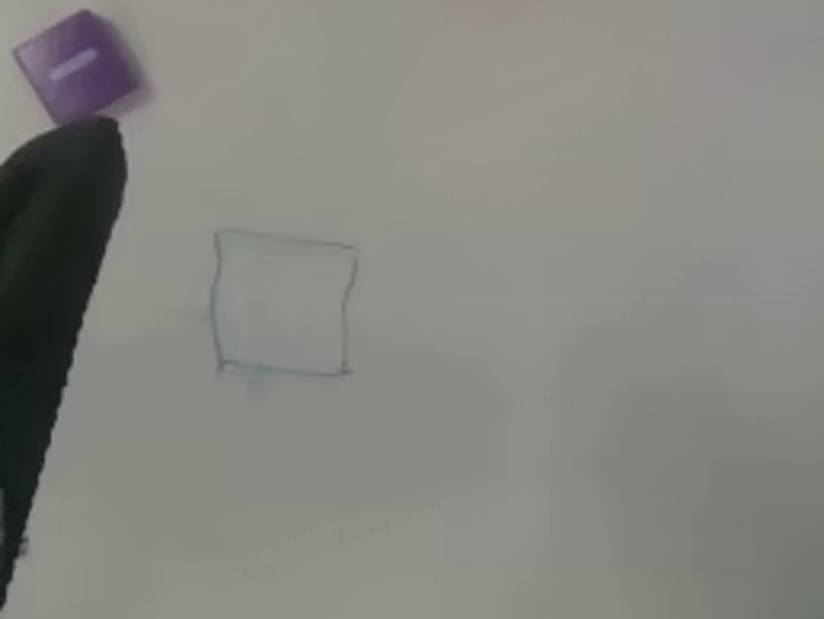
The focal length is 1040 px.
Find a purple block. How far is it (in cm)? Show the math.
Pixel: (78, 65)
Endpoints: (35, 92), (121, 44)
Size in pixels = √((121 - 35)² + (92 - 44)²) = 98 px
Actual size ≈ 3.3 cm
Depth = focal length · actual size / size in pixels = 1040 · 3.3 / 98 = 35.0 cm
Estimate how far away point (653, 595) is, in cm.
38.1
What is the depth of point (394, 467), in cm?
37.5
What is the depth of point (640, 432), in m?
0.380
